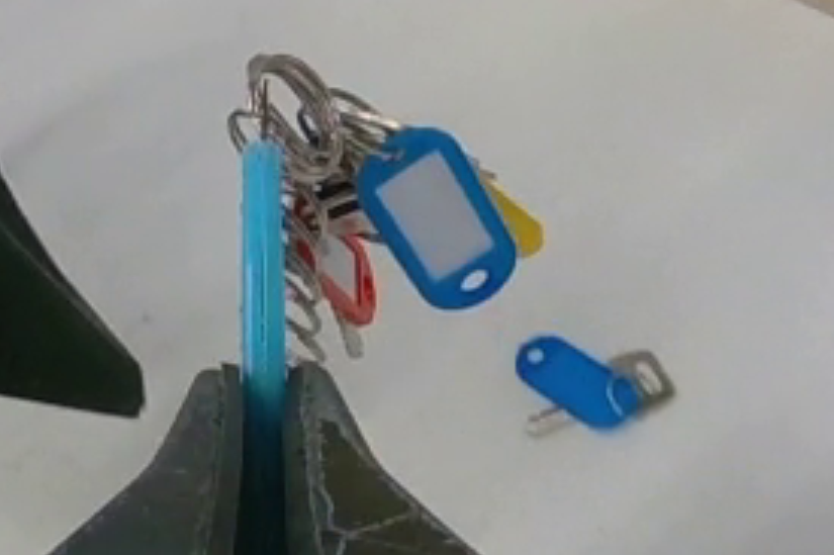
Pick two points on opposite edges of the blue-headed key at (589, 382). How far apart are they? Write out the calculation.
Actual size ~ 5.1 cm
Edge pixels: (523, 382), (671, 382)
Apparent size = 671 - 523 = 148 px
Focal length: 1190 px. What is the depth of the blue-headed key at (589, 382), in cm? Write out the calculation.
Depth = focal length * actual size / apparent size = 1190 * 5.1 / 148 = 41.0 cm
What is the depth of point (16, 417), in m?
0.487
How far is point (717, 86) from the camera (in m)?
0.482
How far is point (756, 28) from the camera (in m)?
0.493
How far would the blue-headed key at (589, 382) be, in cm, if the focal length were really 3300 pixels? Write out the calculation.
Depth = focal length * actual size / apparent size = 3300 * 5.1 / 148 = 113.7 cm
